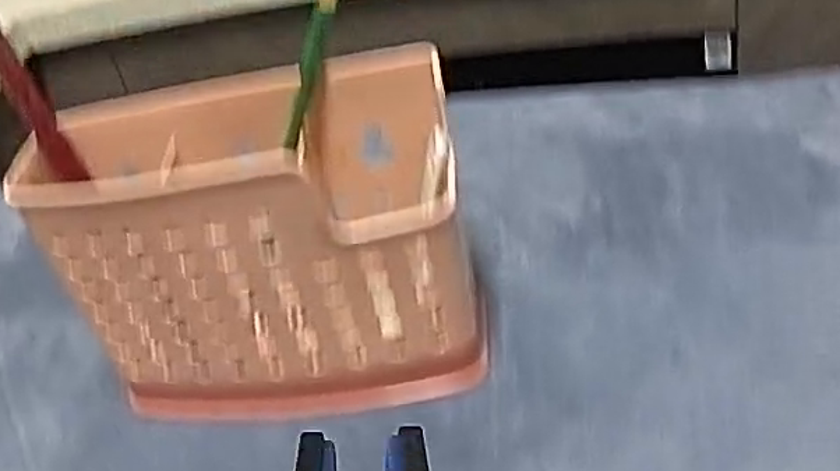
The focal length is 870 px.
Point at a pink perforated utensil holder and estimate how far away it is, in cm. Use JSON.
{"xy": [246, 276], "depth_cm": 36.1}
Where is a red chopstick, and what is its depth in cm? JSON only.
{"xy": [21, 88], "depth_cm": 37.7}
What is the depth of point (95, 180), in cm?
40.2
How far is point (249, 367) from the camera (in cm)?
40.2
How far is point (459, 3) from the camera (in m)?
0.740
